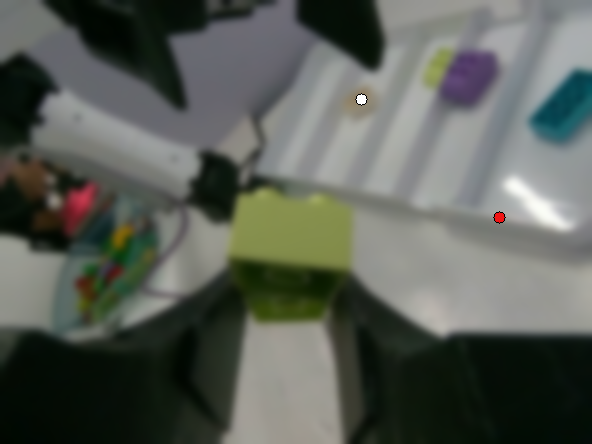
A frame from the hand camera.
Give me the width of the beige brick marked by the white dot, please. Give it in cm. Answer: Approximately 5.5 cm.
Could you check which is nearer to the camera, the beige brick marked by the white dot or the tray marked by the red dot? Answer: The tray.
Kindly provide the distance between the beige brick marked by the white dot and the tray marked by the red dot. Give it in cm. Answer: Approximately 29.6 cm.
